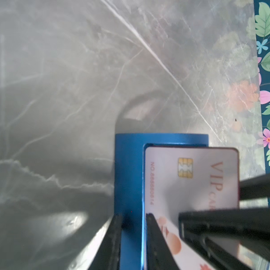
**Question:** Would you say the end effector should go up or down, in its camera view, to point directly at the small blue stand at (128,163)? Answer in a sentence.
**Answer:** Go up to aim at the small blue stand at (128,163).

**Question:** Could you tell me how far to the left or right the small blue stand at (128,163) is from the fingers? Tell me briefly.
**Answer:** Close to 0.3 cm left.

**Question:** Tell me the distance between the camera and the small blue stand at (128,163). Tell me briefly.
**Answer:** 9.5 cm from the camera.

